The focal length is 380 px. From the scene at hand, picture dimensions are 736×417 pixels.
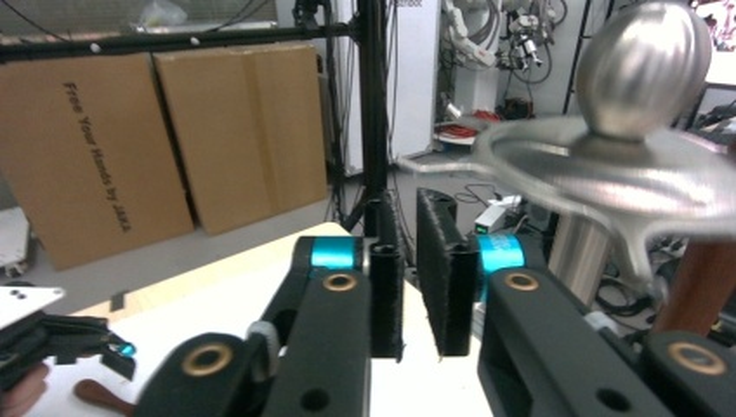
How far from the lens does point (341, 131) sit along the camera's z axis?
1420 millimetres

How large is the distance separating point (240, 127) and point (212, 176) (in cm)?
28.3

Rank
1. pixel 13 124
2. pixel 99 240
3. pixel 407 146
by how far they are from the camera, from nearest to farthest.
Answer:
pixel 13 124, pixel 99 240, pixel 407 146

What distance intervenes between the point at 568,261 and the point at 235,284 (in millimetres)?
627

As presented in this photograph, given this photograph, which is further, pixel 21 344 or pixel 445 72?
pixel 445 72

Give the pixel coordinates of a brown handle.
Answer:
[707, 287]

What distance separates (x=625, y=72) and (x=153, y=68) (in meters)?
2.00

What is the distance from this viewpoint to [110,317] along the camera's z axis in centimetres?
62.8

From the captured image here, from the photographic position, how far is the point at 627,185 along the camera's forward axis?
0.10m

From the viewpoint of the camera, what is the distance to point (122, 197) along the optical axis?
177.8 cm

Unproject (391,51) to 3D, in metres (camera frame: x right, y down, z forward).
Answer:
(0.079, -0.544, 1.312)

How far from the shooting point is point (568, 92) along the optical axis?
299.0 cm

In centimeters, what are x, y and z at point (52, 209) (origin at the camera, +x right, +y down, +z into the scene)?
(-138.2, 0.9, 163.8)

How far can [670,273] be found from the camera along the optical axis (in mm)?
970

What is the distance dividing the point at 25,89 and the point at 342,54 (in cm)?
125.7

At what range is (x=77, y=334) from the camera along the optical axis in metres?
0.38

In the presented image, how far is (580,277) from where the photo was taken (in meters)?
0.14

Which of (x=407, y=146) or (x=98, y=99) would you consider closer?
(x=98, y=99)
